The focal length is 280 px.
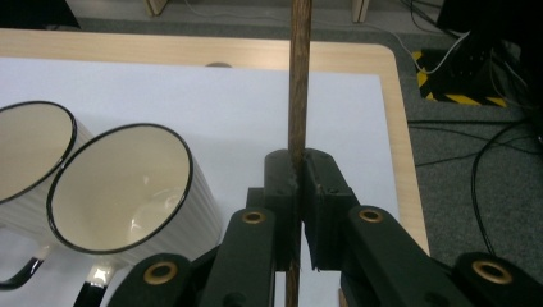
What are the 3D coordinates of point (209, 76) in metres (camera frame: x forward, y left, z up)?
(0.359, 0.080, 0.102)

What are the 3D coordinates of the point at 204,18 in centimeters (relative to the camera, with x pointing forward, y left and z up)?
(163.8, 39.7, 80.9)

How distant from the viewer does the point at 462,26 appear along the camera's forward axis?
1.19 metres

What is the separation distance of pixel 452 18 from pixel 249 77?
1.26 metres

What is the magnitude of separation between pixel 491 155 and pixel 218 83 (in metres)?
1.16

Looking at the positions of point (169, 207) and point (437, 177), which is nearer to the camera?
point (169, 207)

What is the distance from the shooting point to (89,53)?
1.414 feet

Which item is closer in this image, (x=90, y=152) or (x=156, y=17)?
(x=90, y=152)

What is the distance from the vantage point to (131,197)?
0.729 feet

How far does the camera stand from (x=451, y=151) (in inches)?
42.16

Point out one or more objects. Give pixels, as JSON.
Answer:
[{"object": "stick", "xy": [299, 77]}]

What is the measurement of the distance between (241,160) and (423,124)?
1094 millimetres

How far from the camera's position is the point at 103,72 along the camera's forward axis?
1.222ft

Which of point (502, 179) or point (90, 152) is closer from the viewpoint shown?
point (90, 152)

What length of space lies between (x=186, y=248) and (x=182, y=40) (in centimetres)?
36.4

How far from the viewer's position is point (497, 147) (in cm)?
107.6

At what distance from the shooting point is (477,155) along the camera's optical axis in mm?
1058

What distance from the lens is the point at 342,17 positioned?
159.4 centimetres
